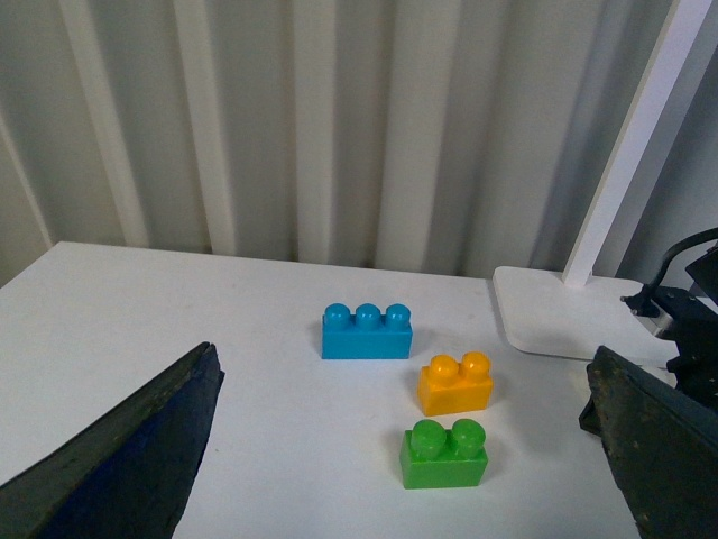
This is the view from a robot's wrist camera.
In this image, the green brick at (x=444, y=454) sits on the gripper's right.
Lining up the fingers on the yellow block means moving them 7.9 centimetres right and 23.0 centimetres down.
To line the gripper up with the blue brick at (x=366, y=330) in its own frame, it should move 0.2 centimetres left and 22.2 centimetres down.
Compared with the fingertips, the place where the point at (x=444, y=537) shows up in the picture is lower.
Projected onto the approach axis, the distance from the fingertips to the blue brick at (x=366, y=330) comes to 30.6 centimetres.
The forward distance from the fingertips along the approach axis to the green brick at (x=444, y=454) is 16.0 centimetres.
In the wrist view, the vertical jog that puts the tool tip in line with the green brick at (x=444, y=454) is 23.6 centimetres down.
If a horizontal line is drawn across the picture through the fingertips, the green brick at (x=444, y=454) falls below it.
